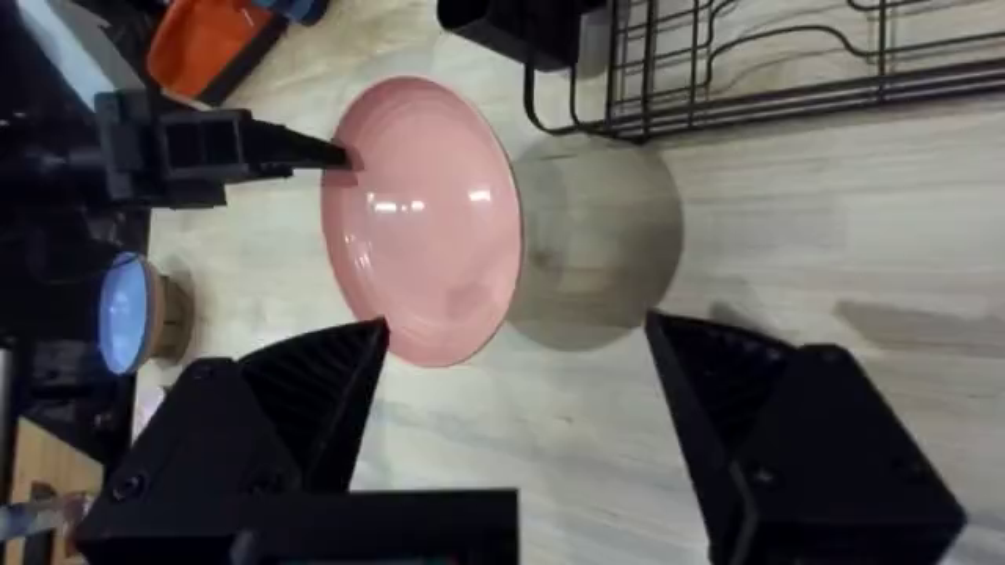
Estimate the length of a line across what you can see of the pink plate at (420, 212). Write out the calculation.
Physical span ≈ 16.5 cm
Edge pixels: (421, 79), (421, 364)
Span in pixels = 364 - 79 = 285 px
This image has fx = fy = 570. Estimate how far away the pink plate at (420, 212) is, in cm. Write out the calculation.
Distance from the camera = focal length * physical span / span in pixels = 570 * 16.5 / 285 = 33.0 cm
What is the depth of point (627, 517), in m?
0.414
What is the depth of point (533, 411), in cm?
47.0
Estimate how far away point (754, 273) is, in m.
0.372
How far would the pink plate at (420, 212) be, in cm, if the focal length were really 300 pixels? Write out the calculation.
Distance from the camera = focal length * physical span / span in pixels = 300 * 16.5 / 285 = 17.4 cm
